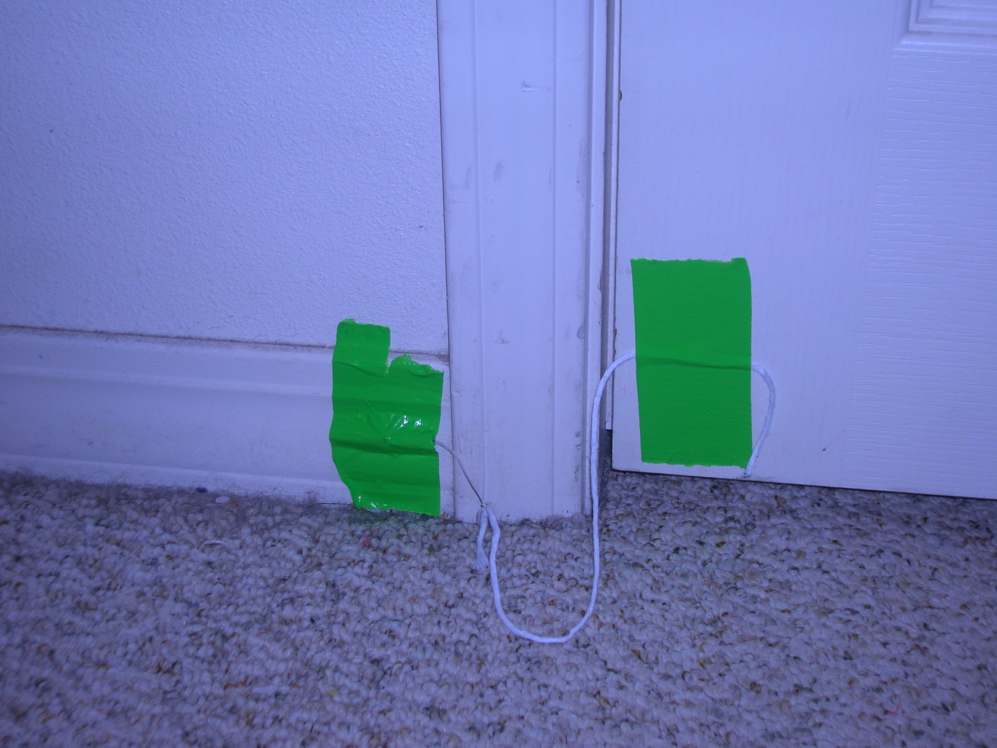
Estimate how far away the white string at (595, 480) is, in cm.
67.6
